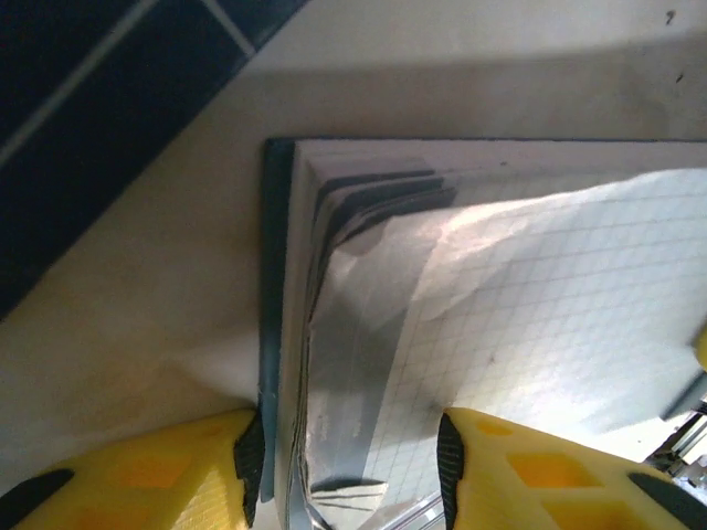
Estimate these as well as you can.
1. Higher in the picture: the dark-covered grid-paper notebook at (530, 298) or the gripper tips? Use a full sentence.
In the picture, the dark-covered grid-paper notebook at (530, 298) appears higher than the gripper tips.
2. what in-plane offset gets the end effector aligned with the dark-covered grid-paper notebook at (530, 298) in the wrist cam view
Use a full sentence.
The end effector points straight at the dark-covered grid-paper notebook at (530, 298) after shifting 33 mm right and 32 mm up.
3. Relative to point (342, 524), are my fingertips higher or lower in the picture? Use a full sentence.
In the picture, the fingertips appear higher than point (342, 524).
